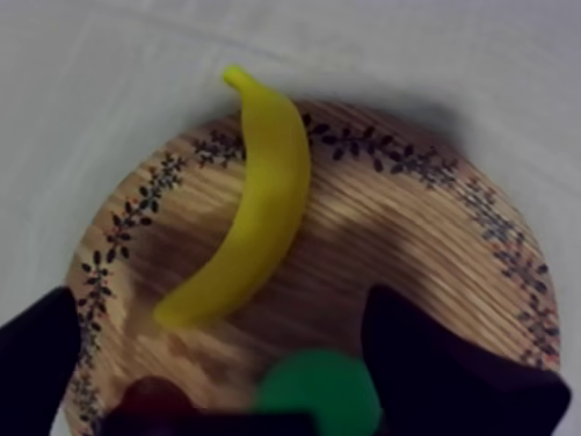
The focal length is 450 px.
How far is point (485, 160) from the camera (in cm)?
23.0
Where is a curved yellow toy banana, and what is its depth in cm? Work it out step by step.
Location: (219, 288)
Edges: (211, 320), (278, 93)
Apparent span = √((278 − 211)² + (320 − 93)²) = 237 px
Actual span ≈ 12.5 cm
Depth = focal length × actual span ÷ apparent span = 450 × 12.5 ÷ 237 = 23.7 cm
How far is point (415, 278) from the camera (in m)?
0.23
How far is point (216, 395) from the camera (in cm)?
25.4
